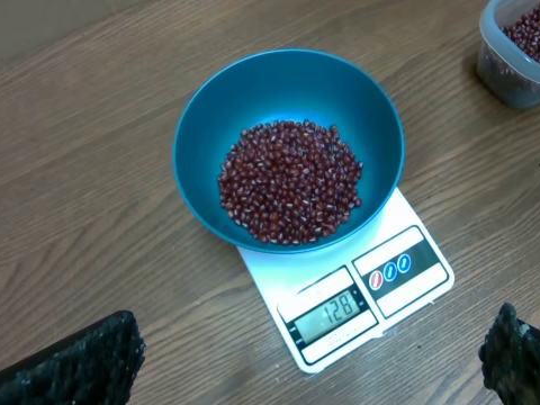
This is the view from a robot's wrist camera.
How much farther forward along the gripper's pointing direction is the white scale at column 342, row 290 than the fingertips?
Approximately 17 cm

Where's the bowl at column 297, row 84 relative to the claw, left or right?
Left

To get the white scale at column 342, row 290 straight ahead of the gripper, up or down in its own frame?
Down

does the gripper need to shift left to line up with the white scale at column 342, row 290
No

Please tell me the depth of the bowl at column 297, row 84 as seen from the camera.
Approximately 32 cm

